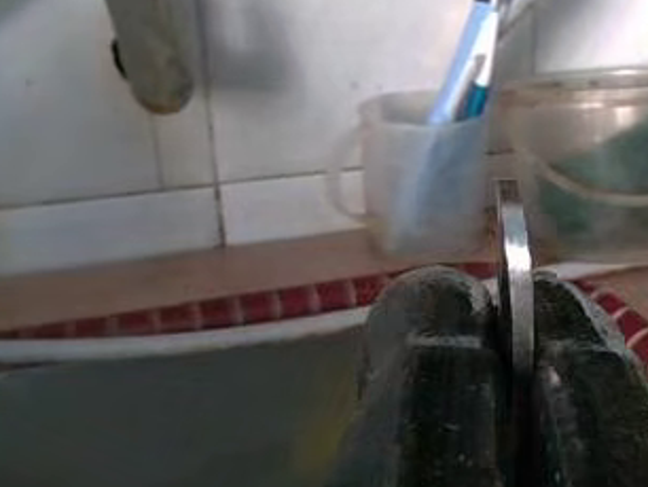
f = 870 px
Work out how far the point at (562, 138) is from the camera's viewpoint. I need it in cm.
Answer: 40.5
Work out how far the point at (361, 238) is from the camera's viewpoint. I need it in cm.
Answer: 48.7
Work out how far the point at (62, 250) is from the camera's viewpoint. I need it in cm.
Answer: 47.1
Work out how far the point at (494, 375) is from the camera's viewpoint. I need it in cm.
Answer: 7.5
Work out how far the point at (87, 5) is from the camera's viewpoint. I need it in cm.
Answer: 42.7
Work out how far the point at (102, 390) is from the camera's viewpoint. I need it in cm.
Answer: 40.7
